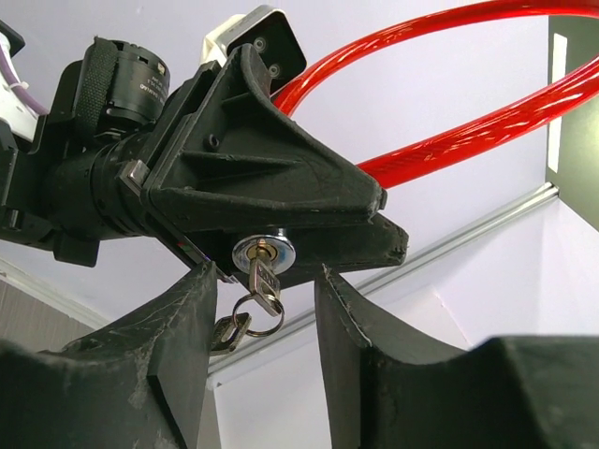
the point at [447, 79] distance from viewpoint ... 0.685 m.
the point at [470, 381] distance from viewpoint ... 0.039 m.
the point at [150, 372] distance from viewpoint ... 0.063 m.
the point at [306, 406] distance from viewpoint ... 0.906 m.
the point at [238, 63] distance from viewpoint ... 0.190 m.
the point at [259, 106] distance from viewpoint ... 0.166 m.
